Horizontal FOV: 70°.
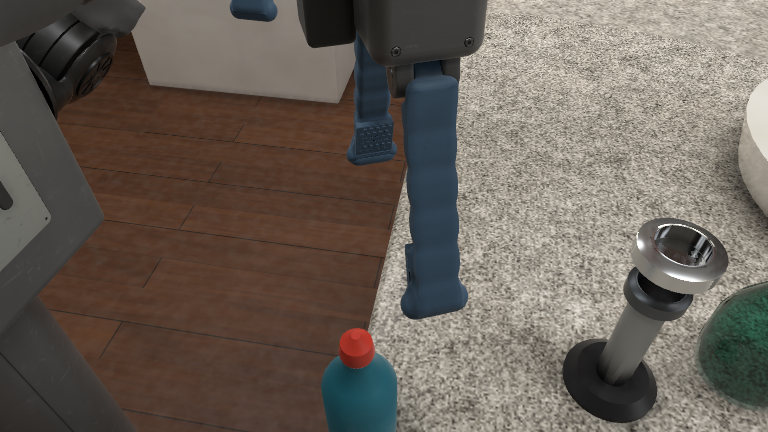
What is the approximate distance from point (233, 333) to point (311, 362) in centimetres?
28.1

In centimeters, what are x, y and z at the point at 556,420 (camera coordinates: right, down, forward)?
(18.3, 21.7, 58.6)

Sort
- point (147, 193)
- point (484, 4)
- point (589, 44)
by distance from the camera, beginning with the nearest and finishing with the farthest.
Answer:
1. point (484, 4)
2. point (589, 44)
3. point (147, 193)

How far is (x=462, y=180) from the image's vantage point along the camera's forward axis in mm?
861

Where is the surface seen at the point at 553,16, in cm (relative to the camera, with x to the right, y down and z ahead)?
(38.7, -45.5, 126.2)

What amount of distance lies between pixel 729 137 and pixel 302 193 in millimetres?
1603

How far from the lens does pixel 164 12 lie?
2.521 meters

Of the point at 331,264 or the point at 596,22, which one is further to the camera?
the point at 331,264

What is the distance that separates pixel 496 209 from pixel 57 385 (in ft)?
2.062

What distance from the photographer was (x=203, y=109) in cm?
268.3

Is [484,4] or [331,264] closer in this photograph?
[484,4]

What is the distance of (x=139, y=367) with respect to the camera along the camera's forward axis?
1.694 meters

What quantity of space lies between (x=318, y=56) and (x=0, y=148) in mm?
2124

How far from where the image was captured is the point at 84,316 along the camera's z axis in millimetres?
1829

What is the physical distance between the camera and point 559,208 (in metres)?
0.815

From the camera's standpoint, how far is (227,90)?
276.3 centimetres

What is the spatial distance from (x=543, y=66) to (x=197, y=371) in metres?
1.310

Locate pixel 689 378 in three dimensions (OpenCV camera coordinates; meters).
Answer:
(0.343, 0.182, 0.620)

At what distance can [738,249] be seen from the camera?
756 mm

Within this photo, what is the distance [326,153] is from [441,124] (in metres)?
2.227

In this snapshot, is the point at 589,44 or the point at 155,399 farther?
the point at 155,399

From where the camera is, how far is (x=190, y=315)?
1.829m

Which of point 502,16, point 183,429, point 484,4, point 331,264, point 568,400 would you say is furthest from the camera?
point 331,264
